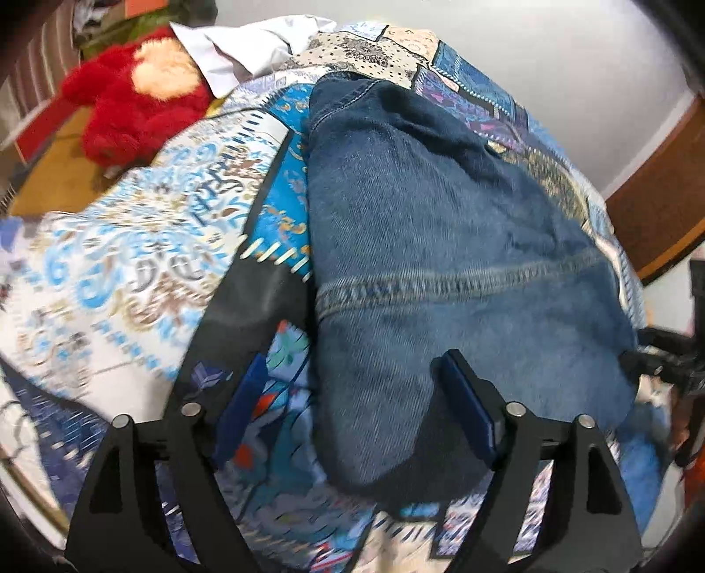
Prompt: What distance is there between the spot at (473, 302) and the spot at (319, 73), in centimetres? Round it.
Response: I'd say 38 cm.

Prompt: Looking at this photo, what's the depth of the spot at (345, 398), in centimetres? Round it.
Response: Close to 11 cm.

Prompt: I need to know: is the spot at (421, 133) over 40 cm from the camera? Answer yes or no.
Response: no

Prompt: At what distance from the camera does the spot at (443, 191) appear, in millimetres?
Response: Close to 156 mm.

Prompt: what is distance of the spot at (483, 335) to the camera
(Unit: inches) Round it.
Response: Close to 5 in.

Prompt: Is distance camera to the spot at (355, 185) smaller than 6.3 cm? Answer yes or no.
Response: no

